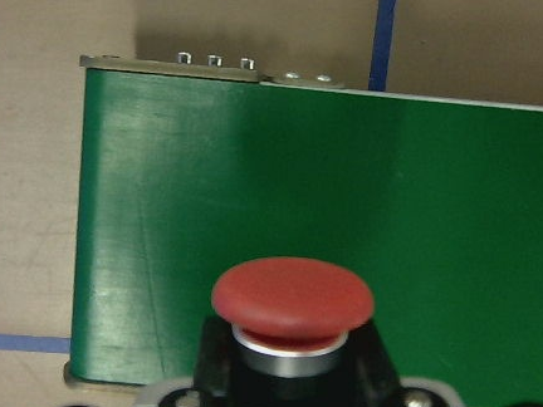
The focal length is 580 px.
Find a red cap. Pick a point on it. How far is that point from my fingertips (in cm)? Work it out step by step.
Where the fingertips would meet: pixel (296, 351), depth ≈ 16.0 cm
Red cap: pixel (296, 303), depth ≈ 14.0 cm
Forward = object depth - fingertip depth = 14.0 - 16.0 = -2.0 cm
Right of the fingertips ≈ -0.2 cm
Down from the fingertips ≈ -1.9 cm
Straight-line distance = sqrt(forward^2 + right^2 + down^2) = sqrt((-2.0)^2 + (-0.2)^2 + (-1.9)^2) = 2.8 cm
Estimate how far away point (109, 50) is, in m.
0.33
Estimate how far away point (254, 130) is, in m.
0.27
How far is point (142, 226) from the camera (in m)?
0.27
